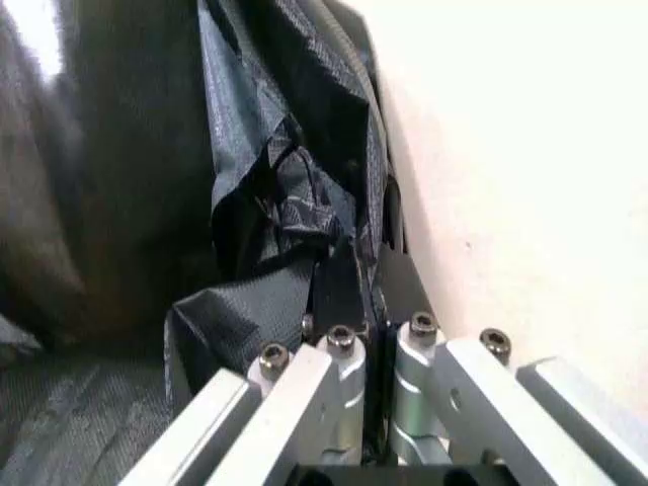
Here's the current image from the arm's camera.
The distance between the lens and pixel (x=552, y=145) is 0.263 m.
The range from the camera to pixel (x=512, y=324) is 0.330 m.
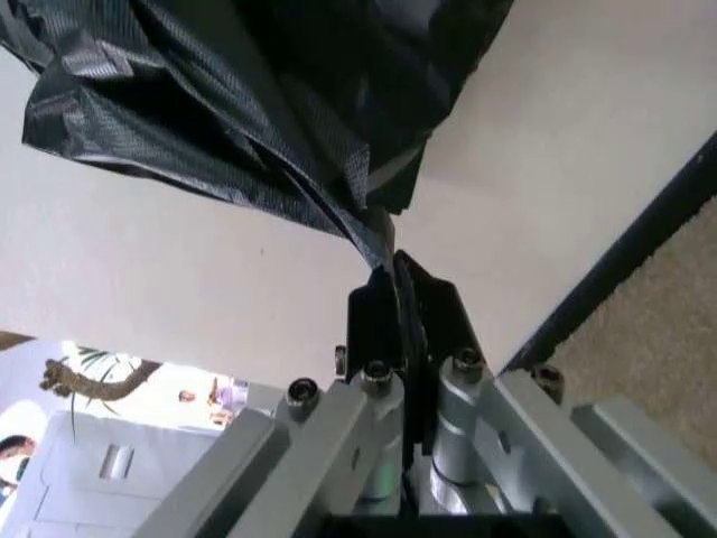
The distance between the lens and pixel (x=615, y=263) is 0.483 m.
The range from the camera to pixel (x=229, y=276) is 0.516 m.
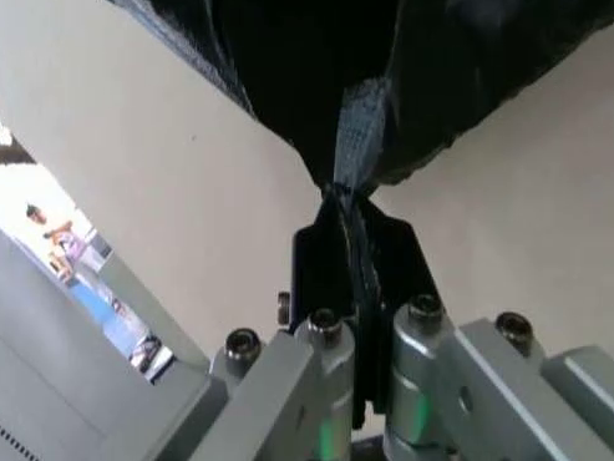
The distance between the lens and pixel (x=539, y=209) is 0.372 m.
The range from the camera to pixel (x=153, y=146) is 0.504 m.
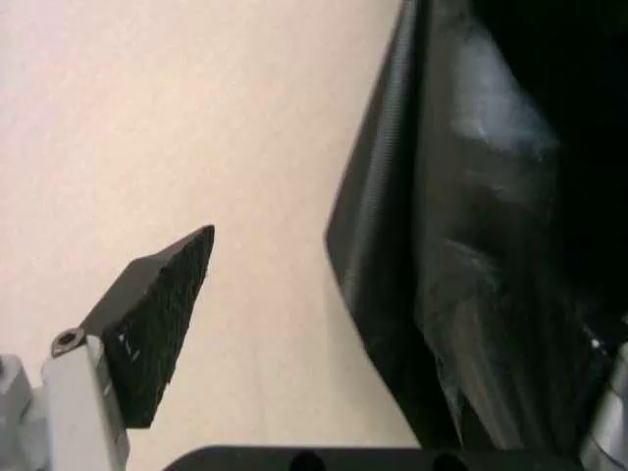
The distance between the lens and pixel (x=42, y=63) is 0.170 m.
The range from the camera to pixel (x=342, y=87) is 0.186 m.
